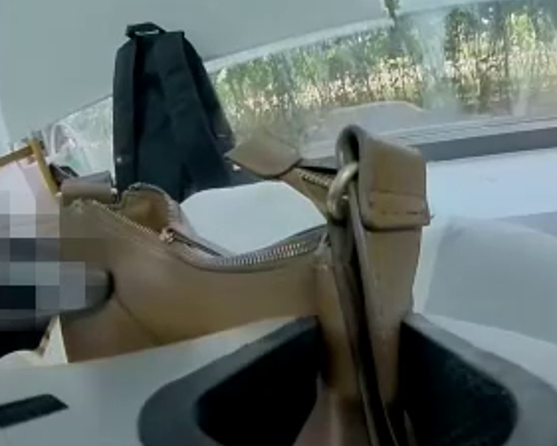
The bag @ (191, 272) lies at roughly 16.4 cm from the camera.
Relative to the camera, the spot at pixel (524, 123) sits at a depth of 53.0 cm.
distance from the spot at pixel (125, 0) to the bag @ (191, 272) is roughly 94.6 cm
Straight-line distance, the spot at pixel (524, 123) to the spot at pixel (189, 294): 77.5 cm.
